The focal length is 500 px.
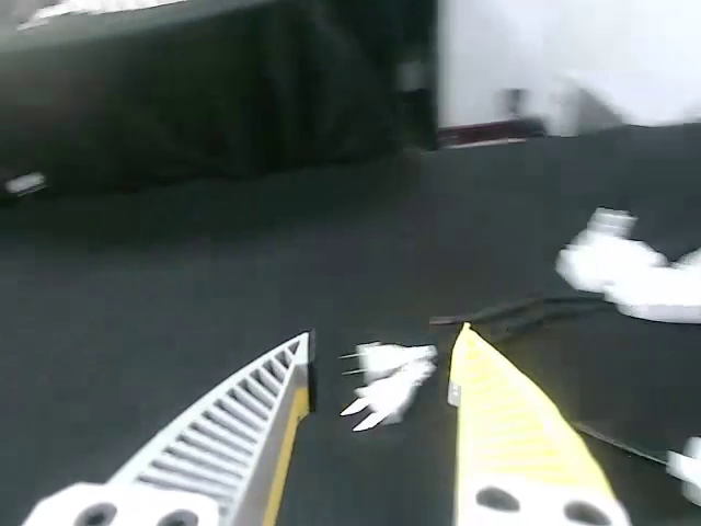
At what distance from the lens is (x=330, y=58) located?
421 mm

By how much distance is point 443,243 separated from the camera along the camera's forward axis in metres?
0.392

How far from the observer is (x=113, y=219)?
450 mm

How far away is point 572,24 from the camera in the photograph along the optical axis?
1.138 m

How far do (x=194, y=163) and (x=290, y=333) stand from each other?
0.224 meters

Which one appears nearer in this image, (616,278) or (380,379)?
(380,379)

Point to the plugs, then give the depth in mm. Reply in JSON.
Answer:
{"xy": [389, 378], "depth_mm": 294}

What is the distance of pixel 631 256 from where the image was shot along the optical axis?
341mm

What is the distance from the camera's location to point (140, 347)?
1.114 ft

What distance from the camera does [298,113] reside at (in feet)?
1.468

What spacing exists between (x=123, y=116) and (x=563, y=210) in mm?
383

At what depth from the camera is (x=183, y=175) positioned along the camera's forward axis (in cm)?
48.4

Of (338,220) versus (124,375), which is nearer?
(124,375)

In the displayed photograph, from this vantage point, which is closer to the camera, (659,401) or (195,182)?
(659,401)

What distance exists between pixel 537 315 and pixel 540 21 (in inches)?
47.07

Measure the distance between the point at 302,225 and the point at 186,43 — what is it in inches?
6.72

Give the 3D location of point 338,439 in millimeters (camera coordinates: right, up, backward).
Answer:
(0, -103, -280)

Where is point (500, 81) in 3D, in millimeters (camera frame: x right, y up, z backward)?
(445, 484, -1381)
